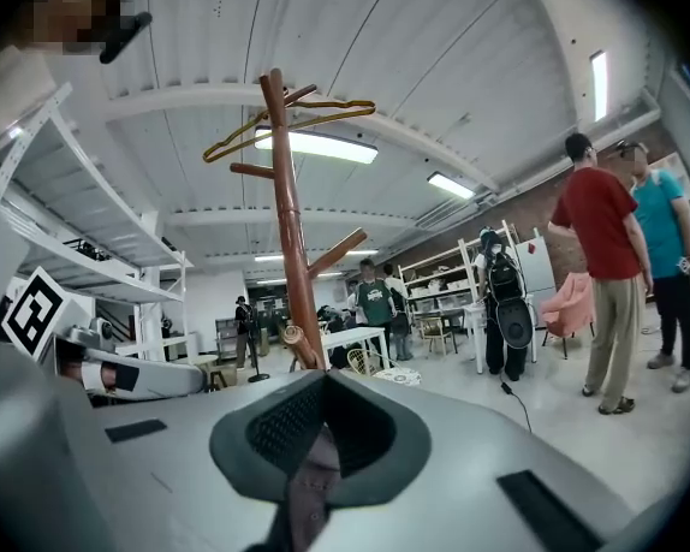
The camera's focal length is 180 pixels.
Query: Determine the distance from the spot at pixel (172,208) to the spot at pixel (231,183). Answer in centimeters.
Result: My estimate is 113.7 cm.
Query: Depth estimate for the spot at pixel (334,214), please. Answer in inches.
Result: Roughly 135.9 in.
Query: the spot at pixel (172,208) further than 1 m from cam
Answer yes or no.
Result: yes
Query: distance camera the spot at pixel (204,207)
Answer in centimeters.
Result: About 230.3 cm from the camera.
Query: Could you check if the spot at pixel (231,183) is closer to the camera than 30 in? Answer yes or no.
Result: no
